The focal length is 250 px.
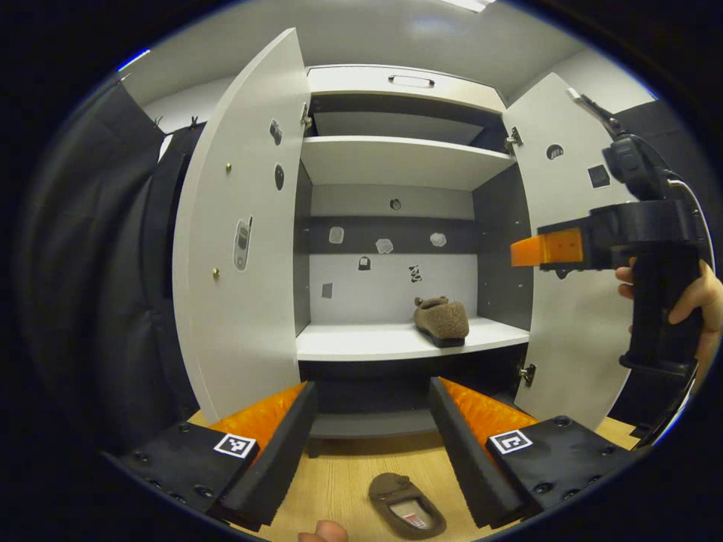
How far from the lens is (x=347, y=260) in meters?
0.697

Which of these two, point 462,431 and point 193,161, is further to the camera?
point 193,161

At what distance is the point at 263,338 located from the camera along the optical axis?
275 millimetres

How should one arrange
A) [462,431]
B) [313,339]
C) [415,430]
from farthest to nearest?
[313,339] > [415,430] > [462,431]

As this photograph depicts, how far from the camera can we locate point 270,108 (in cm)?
25.0

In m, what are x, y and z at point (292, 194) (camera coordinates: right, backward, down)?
(-0.130, -0.420, -0.163)

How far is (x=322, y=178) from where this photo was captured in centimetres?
63.3

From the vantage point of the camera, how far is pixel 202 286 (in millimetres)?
161

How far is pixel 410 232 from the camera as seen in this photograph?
702 mm

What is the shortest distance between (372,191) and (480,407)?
691 millimetres

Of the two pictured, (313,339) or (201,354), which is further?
(313,339)

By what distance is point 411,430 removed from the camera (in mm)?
383

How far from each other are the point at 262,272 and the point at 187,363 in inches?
6.68

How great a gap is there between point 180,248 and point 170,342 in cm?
88.2

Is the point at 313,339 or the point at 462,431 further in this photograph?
the point at 313,339

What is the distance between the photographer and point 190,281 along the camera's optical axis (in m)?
0.145

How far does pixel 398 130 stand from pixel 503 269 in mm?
549

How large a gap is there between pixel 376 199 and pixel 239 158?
526 millimetres

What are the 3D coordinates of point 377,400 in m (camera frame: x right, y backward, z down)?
(0.037, -0.514, 0.363)

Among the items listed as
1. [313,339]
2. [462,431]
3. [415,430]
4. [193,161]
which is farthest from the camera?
[313,339]

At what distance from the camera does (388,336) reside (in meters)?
0.529

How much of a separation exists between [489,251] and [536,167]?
0.320 meters

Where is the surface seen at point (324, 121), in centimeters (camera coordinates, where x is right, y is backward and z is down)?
(-10.9, -55.6, -48.2)
